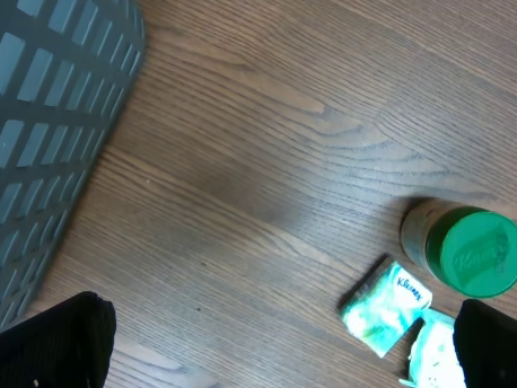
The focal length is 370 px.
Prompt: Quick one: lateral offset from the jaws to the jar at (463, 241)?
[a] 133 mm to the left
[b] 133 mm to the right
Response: b

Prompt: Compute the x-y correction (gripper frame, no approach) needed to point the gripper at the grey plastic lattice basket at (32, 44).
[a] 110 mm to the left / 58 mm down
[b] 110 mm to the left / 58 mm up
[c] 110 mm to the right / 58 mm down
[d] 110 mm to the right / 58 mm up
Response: b

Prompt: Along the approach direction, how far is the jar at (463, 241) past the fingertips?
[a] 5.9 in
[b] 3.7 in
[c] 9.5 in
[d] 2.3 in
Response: a

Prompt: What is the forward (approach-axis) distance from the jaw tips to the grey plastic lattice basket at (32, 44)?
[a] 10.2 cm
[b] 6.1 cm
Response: a

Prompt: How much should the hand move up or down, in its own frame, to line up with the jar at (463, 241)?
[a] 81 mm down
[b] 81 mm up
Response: a

